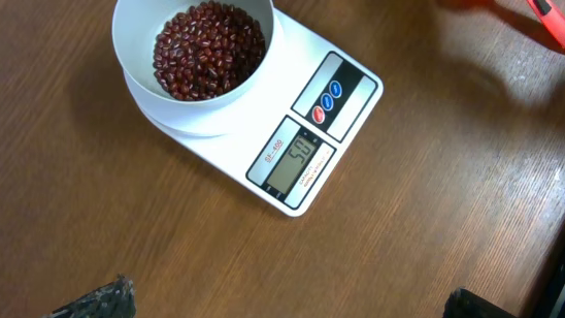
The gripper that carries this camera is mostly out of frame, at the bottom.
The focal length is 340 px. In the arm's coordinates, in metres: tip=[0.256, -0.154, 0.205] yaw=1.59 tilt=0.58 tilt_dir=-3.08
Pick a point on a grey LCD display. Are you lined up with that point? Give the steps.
Grey LCD display: at (280, 180)
Where the gripper would land: (300, 253)
Offset right in the picture ≈ -0.018 m
Offset up in the picture ≈ 0.065 m
Picture right, in the arm's axes = (cos(yaw), sin(yaw)) = (cos(1.59), sin(1.59)) = (-0.019, 1.000)
Picture up, in the arm's axes = (-sin(yaw), cos(yaw)) = (-1.000, -0.019)
Move = offset right × picture right + offset up × picture up = -0.018 × (-0.019, 1.000) + 0.065 × (-1.000, -0.019) = (-0.065, -0.019) m
Goal = tip + move = (0.256, -0.154) + (-0.065, -0.019) = (0.191, -0.173) m
Length of the move = √((-0.065)² + (-0.019)²) = 0.068 m
Lined up (within 0.02 m)? 0.068 ≥ 0.02, so no
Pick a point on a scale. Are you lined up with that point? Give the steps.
Scale: at (304, 108)
Where the gripper would land: (300, 253)
Offset right in the picture ≈ 0.003 m
Offset up in the picture ≈ 0.130 m
Picture right, in the arm's axes = (cos(yaw), sin(yaw)) = (cos(1.59), sin(1.59)) = (-0.019, 1.000)
Picture up, in the arm's axes = (-sin(yaw), cos(yaw)) = (-1.000, -0.019)
Move = offset right × picture right + offset up × picture up = 0.003 × (-0.019, 1.000) + 0.130 × (-1.000, -0.019) = (-0.130, 0.001) m
Goal = tip + move = (0.256, -0.154) + (-0.130, 0.001) = (0.126, -0.153) m
Length of the move = √((-0.130)² + 0.001²) = 0.130 m
Lined up (within 0.02 m)? 0.130 ≥ 0.02, so no
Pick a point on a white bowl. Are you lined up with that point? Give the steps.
White bowl: at (141, 16)
Where the gripper would land: (300, 253)
Offset right in the picture ≈ -0.129 m
Offset up in the picture ≈ 0.193 m
Picture right, in the arm's axes = (cos(yaw), sin(yaw)) = (cos(1.59), sin(1.59)) = (-0.019, 1.000)
Picture up, in the arm's axes = (-sin(yaw), cos(yaw)) = (-1.000, -0.019)
Move = offset right × picture right + offset up × picture up = -0.129 × (-0.019, 1.000) + 0.193 × (-1.000, -0.019) = (-0.191, -0.133) m
Goal = tip + move = (0.256, -0.154) + (-0.191, -0.133) = (0.065, -0.287) m
Length of the move = √((-0.191)² + (-0.133)²) = 0.233 m
Lined up (within 0.02 m)? 0.233 ≥ 0.02, so no
